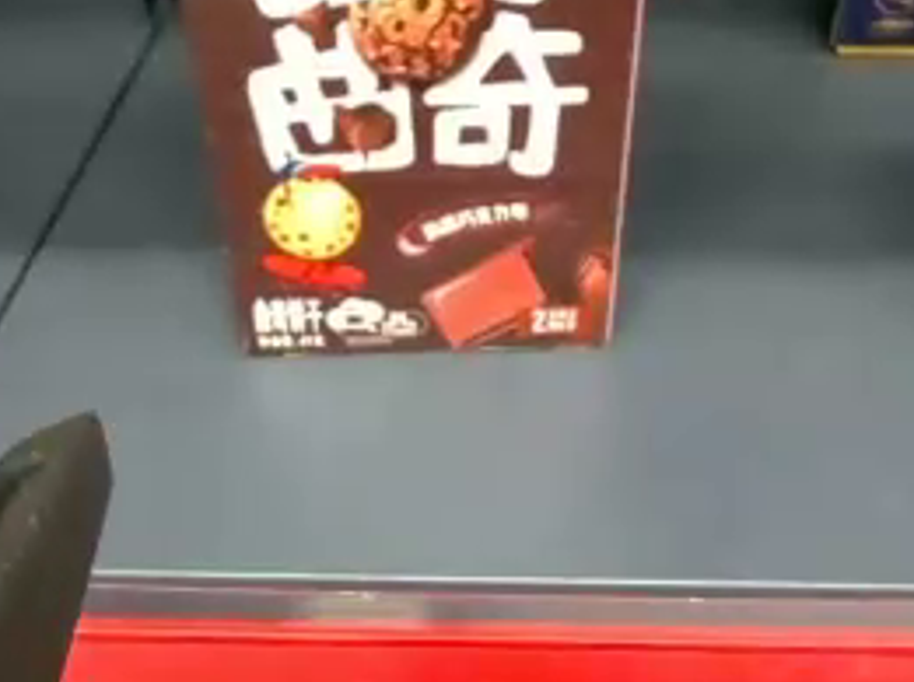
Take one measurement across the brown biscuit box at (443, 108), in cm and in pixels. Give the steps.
True span ≈ 8.8 cm
Edge pixels: (204, 108), (628, 108)
Apparent span = 628 - 204 = 424 px
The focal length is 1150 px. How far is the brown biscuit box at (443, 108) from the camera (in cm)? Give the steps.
Distance = focal length · true span / apparent span = 1150 · 8.8 / 424 = 23.9 cm
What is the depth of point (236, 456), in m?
0.254
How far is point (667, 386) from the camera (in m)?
0.272
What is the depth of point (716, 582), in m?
0.228
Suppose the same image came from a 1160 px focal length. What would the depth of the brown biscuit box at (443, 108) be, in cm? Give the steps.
Distance = focal length · true span / apparent span = 1160 · 8.8 / 424 = 24.1 cm
